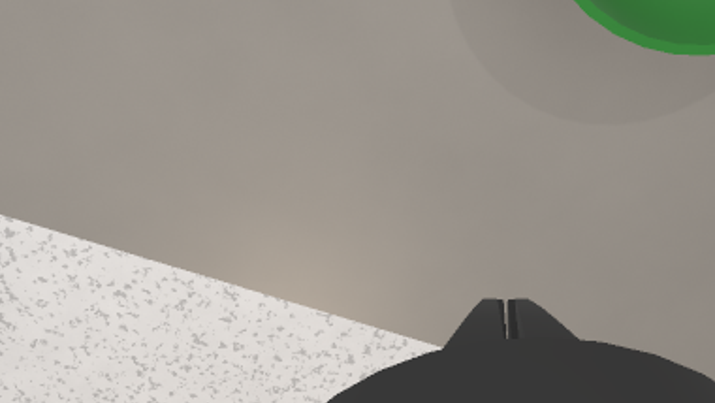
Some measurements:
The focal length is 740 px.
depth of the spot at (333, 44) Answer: 8.6 in
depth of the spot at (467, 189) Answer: 9.5 in
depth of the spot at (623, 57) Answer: 8.6 in
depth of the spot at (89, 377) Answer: 46.0 in
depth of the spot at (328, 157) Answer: 9.3 in
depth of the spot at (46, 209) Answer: 9.6 in
